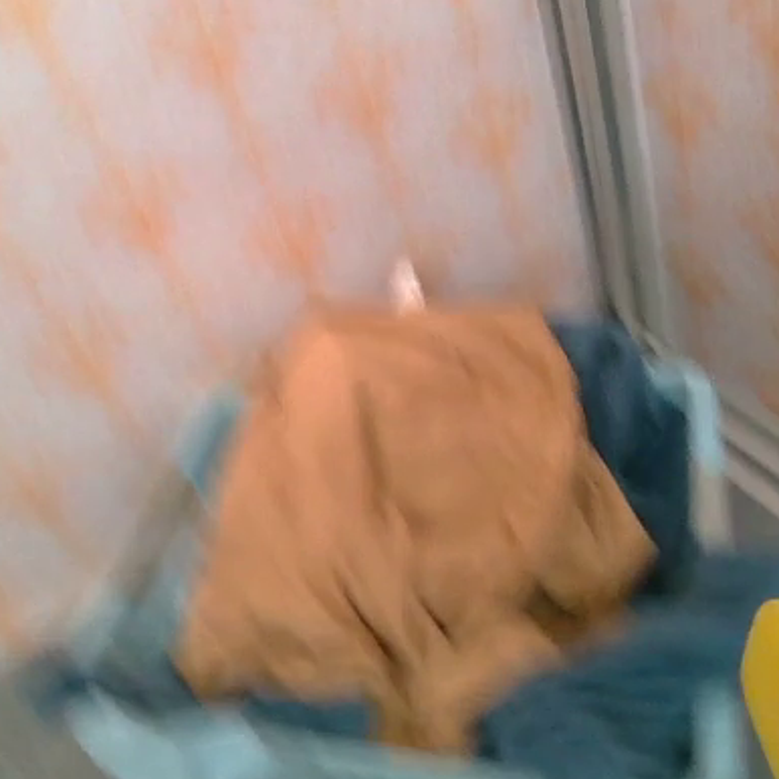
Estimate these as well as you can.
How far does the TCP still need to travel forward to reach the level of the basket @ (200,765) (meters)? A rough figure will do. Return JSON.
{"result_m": 0.13}
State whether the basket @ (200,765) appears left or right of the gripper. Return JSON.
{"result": "left"}
